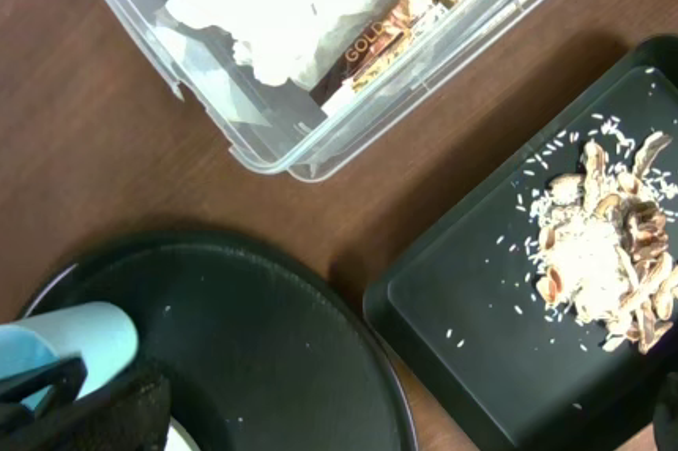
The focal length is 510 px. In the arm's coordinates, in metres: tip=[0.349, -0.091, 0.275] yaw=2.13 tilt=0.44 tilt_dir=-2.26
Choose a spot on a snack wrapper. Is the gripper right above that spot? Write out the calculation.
Snack wrapper: at (406, 13)
Where the gripper would land: (466, 252)
Gap right in the picture: about -0.039 m
Gap up in the picture: about 0.160 m
Picture right, in the arm's axes = (cos(yaw), sin(yaw)) = (cos(2.13), sin(2.13)) = (-0.531, 0.848)
Picture up, in the arm's axes = (-sin(yaw), cos(yaw)) = (-0.848, -0.531)
Move = gap right * picture right + gap up * picture up = -0.039 * (-0.531, 0.848) + 0.160 * (-0.848, -0.531) = (-0.115, -0.118) m
New position = tip + move = (0.349, -0.091) + (-0.115, -0.118) = (0.234, -0.209) m
Length of the move = sqrt((-0.115)^2 + (-0.118)^2) = 0.165 m
Lined up (within 0.02 m)? 0.165 >= 0.02, so no
